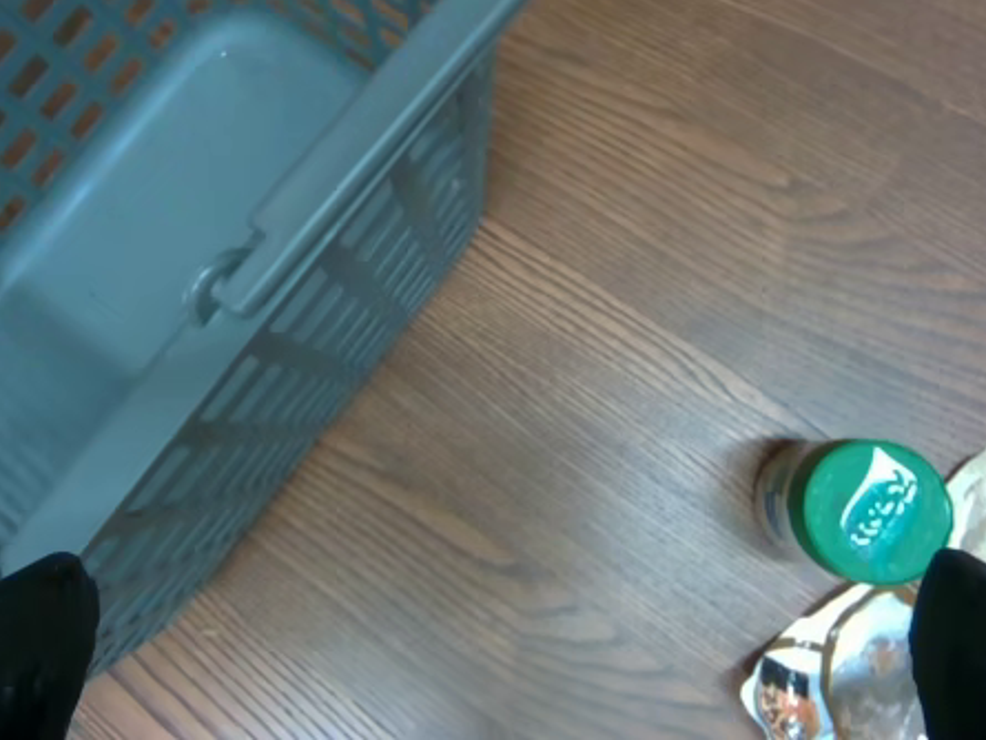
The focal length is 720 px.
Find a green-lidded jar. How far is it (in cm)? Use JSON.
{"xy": [849, 495], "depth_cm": 32.3}
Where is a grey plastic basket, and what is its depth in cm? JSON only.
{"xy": [127, 145], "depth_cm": 44.5}
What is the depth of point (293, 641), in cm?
42.1
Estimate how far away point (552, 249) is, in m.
0.45
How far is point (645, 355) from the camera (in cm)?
42.9
